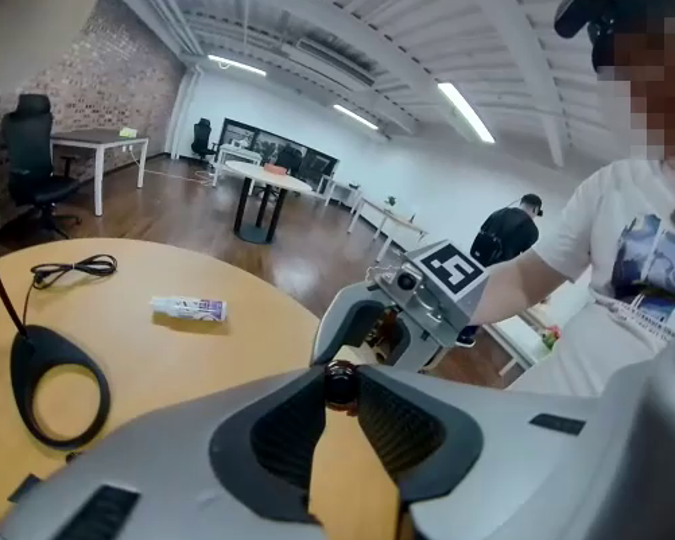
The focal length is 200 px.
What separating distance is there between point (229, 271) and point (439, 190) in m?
4.45

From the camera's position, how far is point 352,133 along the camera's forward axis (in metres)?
5.18

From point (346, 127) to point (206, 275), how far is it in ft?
20.24

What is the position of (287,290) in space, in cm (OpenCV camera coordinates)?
(-46.3, 19.0, 186.0)

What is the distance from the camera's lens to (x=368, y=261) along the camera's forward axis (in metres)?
3.28

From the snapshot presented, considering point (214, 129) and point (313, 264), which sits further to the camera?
point (214, 129)

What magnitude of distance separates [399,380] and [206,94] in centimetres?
635.4

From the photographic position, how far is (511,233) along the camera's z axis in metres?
1.17

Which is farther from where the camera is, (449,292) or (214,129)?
(214,129)

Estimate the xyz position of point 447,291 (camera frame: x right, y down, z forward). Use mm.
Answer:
(102, 21, 175)

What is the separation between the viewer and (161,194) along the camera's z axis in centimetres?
229.8

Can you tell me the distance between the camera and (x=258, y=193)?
4.03 meters

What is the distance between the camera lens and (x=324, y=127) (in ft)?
16.02

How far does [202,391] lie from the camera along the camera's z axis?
241 millimetres

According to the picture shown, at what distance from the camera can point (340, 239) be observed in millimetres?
3681

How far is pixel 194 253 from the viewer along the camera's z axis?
0.48 metres

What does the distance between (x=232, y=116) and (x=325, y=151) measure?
2.66m

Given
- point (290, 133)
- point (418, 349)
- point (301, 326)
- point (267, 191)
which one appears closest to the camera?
point (418, 349)

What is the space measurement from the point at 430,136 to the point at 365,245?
123.12 inches

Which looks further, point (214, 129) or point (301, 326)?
point (214, 129)

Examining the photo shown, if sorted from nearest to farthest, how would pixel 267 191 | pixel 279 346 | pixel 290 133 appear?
1. pixel 279 346
2. pixel 267 191
3. pixel 290 133

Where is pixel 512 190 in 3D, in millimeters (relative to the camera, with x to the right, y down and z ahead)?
(2971, -1314, 2670)

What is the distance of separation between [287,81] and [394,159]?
11.155ft
